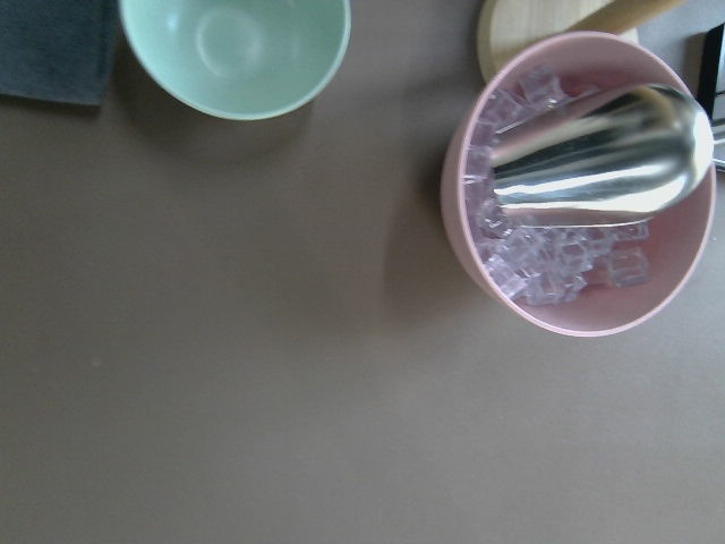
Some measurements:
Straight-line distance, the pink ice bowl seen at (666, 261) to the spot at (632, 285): 31 millimeters.
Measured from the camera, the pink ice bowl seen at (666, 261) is 390 millimeters away.
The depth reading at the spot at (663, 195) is 352 millimeters.
